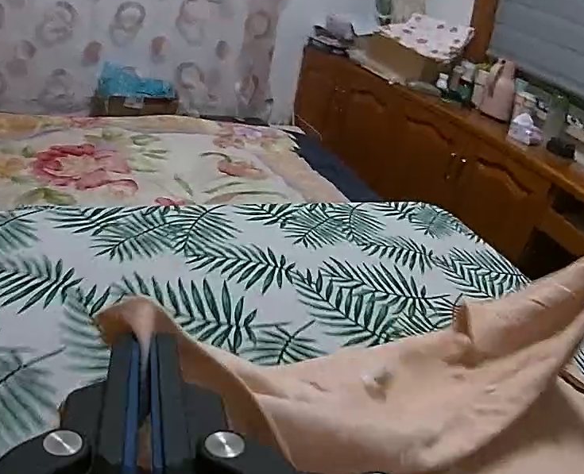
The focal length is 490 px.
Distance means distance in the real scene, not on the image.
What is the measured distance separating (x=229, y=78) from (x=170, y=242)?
6.472ft

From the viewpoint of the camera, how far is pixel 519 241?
1.52m

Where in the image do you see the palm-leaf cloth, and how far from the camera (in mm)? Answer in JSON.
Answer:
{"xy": [158, 276], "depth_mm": 408}

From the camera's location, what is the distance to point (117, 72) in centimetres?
199.1

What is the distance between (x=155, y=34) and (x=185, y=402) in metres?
2.21

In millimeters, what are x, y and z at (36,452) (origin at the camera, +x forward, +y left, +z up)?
(68, 40, -36)

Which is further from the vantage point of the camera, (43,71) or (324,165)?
(43,71)

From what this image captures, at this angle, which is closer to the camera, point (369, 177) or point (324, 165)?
point (324, 165)

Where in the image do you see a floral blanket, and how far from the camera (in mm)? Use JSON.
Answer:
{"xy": [79, 165], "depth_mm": 1141}

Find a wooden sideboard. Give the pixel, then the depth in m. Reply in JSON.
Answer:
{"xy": [460, 149], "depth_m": 1.717}

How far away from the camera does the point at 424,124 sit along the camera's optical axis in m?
1.85

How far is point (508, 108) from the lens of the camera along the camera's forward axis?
1.82m

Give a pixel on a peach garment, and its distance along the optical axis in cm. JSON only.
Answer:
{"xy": [380, 411], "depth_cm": 16.9}

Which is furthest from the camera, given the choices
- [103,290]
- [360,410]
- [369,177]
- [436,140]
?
[369,177]

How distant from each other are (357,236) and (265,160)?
95.3 centimetres

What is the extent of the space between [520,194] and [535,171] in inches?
3.75

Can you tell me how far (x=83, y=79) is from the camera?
1.95 metres

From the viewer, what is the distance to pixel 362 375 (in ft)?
0.58

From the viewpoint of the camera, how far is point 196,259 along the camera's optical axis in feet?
1.46

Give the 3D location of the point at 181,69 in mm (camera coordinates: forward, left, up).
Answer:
(2142, 480, 773)

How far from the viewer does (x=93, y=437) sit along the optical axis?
7.8 cm
